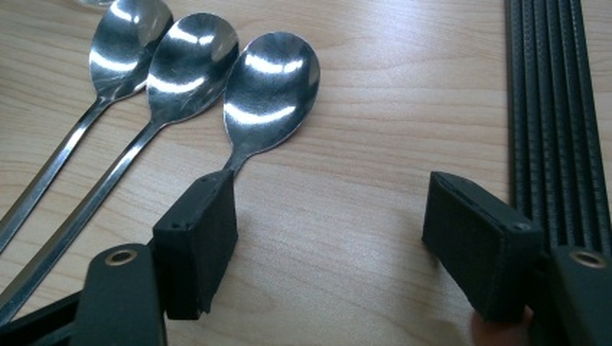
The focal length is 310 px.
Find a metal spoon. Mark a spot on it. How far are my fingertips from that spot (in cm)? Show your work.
Where the fingertips would meet: at (329, 196), depth: about 11.2 cm
Metal spoon: at (273, 82), depth: about 12.0 cm
Ahead = object depth - fingertip depth = 12.0 - 11.2 = 0.8 cm
Right of the fingertips: about -2.1 cm
Down from the fingertips: about -4.3 cm
Total distance = sqrt(ahead^2 + right^2 + down^2) = sqrt(0.8^2 + (-2.1)^2 + (-4.3)^2) = 4.9 cm
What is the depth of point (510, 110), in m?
0.136
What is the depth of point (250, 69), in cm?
12.1
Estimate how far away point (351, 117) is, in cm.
13.3
